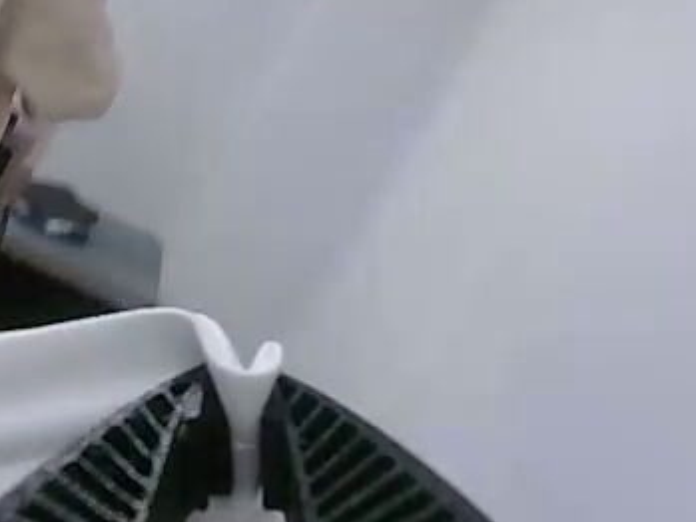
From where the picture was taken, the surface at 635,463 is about 61.7 centimeters away.
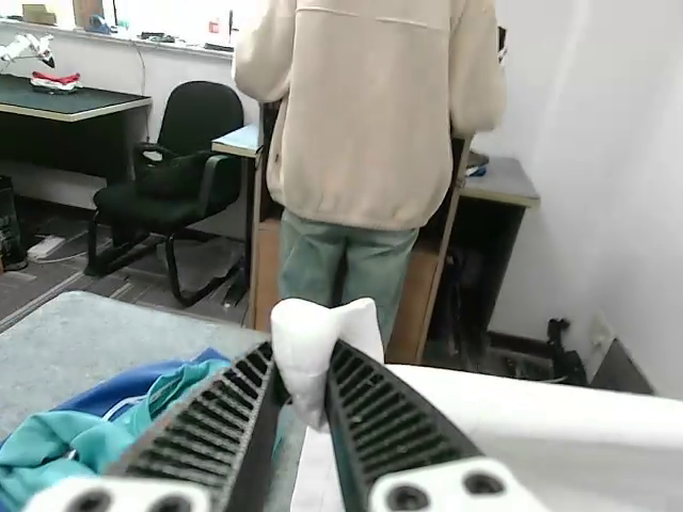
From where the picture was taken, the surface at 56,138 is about 236.6 centimeters away.
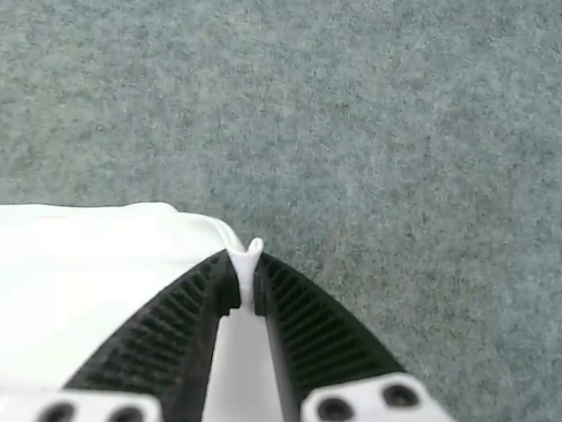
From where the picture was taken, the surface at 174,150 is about 18.6 centimeters away.
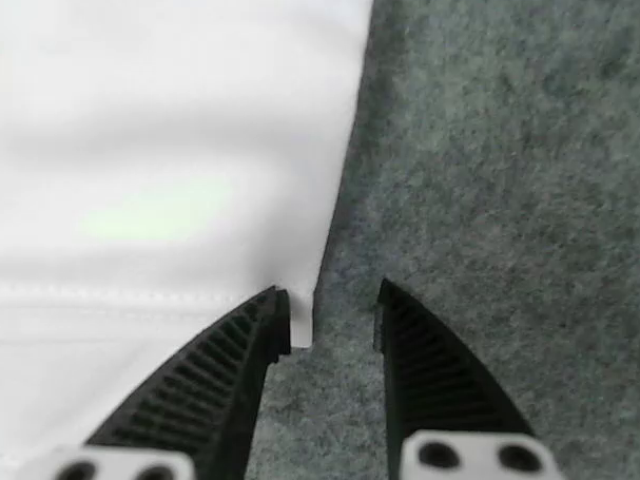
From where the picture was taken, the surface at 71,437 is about 13.5 centimeters away.
